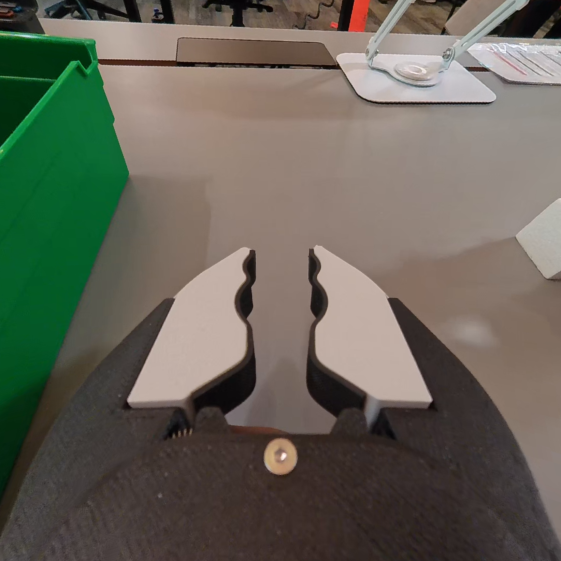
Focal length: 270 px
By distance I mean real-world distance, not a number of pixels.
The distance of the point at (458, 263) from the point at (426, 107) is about 28.4 centimetres.
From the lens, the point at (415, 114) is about 36.9 centimetres away.
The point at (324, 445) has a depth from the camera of 5.3 centimetres.
